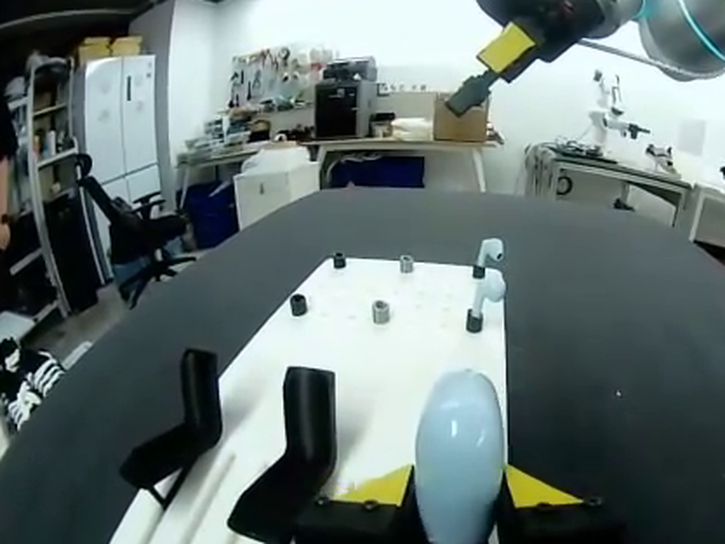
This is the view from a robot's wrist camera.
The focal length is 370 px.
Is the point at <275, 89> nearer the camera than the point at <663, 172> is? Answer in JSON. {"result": false}
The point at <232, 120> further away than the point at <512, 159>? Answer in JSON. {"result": true}
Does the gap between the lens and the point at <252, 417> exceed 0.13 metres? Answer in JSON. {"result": true}
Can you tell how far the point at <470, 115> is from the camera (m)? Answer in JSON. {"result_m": 2.18}
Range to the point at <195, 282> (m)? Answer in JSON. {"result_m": 0.36}
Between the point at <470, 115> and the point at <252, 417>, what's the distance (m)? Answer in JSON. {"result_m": 2.41}
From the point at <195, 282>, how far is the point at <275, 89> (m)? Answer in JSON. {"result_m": 3.37}
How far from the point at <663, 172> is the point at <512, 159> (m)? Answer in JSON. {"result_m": 1.24}
